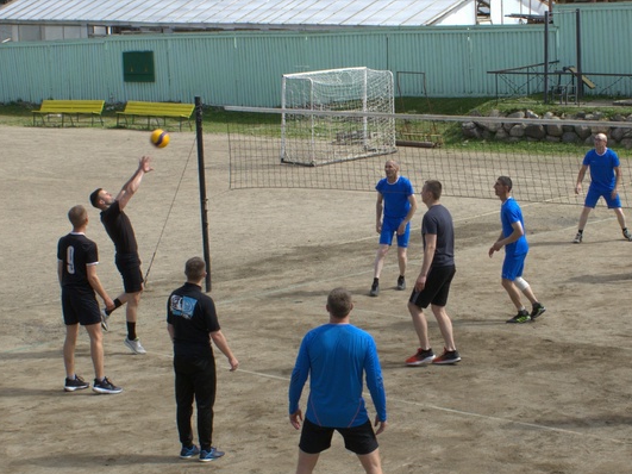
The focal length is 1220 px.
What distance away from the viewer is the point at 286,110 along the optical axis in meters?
29.6

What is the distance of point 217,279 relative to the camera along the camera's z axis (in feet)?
60.8

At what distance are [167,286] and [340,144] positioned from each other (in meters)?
16.2

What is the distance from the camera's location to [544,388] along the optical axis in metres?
12.4

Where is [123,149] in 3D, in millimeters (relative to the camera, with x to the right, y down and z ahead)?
(-5568, -2537, 35919)

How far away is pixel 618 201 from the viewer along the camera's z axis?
63.4ft

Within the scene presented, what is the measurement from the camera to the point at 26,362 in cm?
1428

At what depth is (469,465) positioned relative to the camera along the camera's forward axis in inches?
408

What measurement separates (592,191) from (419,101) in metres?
22.8

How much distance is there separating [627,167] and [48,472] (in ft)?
68.4

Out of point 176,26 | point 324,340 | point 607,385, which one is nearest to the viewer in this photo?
point 324,340

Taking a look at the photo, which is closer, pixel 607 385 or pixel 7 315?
pixel 607 385

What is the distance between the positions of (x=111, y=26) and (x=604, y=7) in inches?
968

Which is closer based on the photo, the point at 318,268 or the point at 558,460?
the point at 558,460

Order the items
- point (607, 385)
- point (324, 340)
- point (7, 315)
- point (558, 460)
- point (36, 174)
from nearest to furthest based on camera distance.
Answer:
point (324, 340) → point (558, 460) → point (607, 385) → point (7, 315) → point (36, 174)

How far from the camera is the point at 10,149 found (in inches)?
1450

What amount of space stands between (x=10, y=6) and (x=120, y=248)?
5014 cm

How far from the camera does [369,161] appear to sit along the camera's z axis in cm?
3251

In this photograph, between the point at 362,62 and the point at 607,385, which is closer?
the point at 607,385

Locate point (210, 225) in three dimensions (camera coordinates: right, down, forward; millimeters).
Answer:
(-1999, -213, 23386)

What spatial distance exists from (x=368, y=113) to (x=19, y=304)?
53.4 feet

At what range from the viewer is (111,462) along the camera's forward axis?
35.5 feet

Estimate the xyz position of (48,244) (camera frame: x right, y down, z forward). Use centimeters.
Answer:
(-470, 14, 2190)
